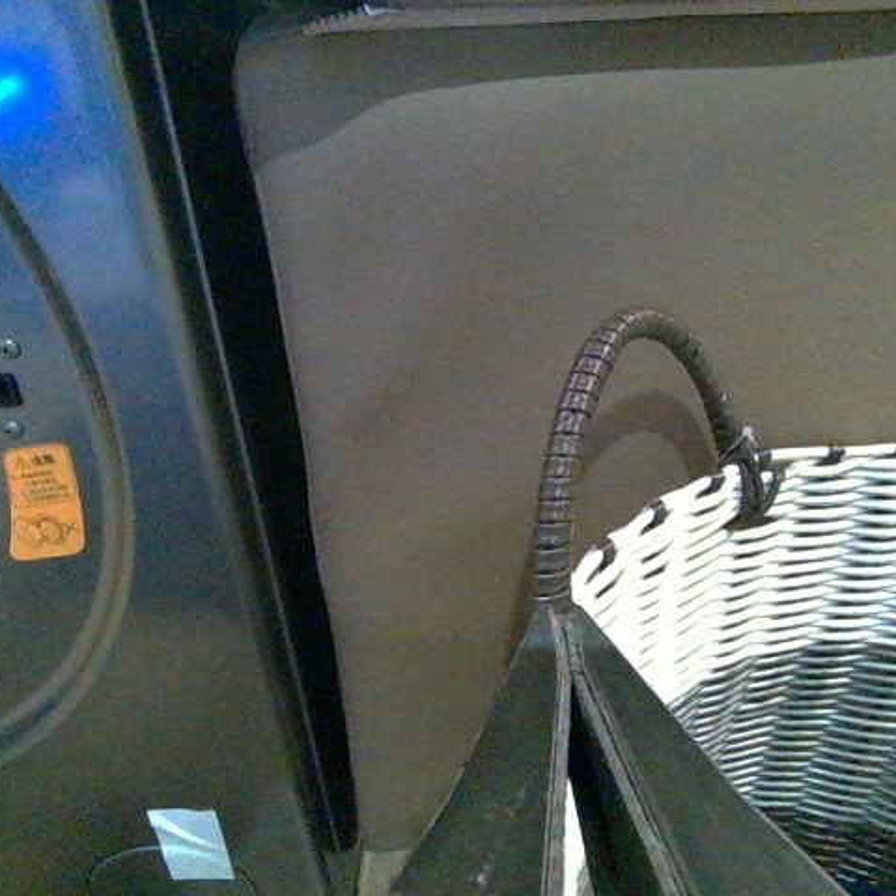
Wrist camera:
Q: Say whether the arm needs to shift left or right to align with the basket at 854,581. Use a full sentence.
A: To reach the basket at 854,581, the hand has to go right.
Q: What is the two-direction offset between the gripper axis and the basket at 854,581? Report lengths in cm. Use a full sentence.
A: To line the gripper up with the basket at 854,581 in its own frame, it should move 16.5cm to the right and 15.2cm down.
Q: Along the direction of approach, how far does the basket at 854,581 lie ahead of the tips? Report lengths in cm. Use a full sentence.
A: Ignoring sideways offset, the basket at 854,581 is ahead of the fingertips along the tool axis by 19.3cm.
